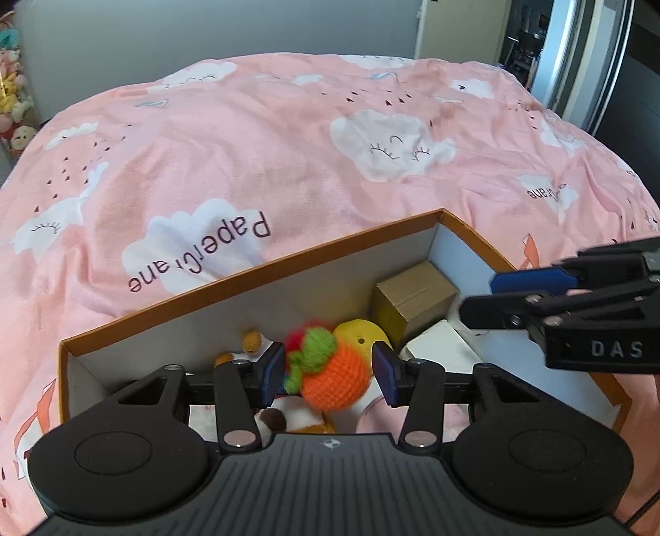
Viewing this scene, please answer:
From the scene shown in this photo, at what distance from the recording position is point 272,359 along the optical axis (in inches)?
4.69

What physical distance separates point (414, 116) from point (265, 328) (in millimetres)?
452

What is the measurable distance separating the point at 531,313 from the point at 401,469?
0.100 meters

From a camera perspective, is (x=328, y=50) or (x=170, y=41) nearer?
(x=170, y=41)

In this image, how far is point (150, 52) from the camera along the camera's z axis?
1.088 metres

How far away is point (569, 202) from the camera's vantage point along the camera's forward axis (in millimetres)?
379

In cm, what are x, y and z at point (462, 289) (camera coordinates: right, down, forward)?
(11.0, 1.1, 24.1)

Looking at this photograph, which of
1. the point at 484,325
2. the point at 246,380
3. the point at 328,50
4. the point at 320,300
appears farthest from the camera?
the point at 328,50

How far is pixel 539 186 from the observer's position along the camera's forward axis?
1.241 feet

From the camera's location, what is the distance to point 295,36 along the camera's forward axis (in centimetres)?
132.3

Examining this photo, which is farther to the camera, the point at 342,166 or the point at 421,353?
the point at 342,166

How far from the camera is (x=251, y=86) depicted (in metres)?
0.395

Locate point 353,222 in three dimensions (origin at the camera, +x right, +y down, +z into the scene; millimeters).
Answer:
(23, -54, 303)

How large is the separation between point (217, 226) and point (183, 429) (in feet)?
0.771

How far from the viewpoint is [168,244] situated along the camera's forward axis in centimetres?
27.4

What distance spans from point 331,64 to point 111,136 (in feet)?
1.969

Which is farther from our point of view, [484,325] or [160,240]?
[160,240]

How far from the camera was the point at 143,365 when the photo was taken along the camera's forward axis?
0.172 meters

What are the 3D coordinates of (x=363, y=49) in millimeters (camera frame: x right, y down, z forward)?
(195, -1369, 1479)

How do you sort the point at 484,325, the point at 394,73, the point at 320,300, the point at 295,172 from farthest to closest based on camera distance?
the point at 394,73
the point at 295,172
the point at 320,300
the point at 484,325

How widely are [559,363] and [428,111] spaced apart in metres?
0.547

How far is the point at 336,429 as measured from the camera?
180 millimetres

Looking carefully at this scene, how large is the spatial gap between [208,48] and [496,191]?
1.658 meters
